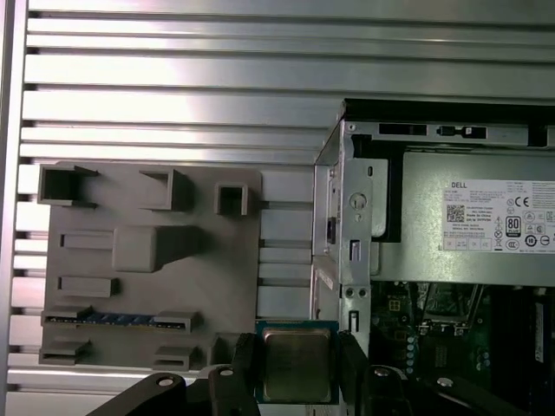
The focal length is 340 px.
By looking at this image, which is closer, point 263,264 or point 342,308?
point 342,308

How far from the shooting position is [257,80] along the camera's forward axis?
365mm

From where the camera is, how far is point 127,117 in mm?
365

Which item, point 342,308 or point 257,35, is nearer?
point 342,308

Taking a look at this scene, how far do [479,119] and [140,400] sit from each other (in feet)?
0.675

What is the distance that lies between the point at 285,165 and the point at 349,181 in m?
0.180

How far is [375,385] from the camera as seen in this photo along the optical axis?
101 millimetres

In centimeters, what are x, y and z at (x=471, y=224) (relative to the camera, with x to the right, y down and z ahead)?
(11.3, 0.7, 19.9)

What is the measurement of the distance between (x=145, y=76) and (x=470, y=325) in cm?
42.1

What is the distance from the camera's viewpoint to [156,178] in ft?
1.151

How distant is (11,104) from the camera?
36.5cm

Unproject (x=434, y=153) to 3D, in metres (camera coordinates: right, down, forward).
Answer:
(0.091, -0.034, 0.200)

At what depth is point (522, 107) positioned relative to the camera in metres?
0.187

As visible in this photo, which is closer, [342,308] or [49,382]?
[342,308]

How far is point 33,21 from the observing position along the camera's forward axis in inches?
14.60

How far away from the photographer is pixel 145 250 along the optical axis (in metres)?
0.212

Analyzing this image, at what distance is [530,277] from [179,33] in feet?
1.258

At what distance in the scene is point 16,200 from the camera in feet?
1.190

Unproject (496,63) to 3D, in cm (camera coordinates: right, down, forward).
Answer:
(23.4, -15.9, 36.3)

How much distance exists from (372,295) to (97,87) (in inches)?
14.21

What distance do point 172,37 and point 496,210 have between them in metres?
0.350
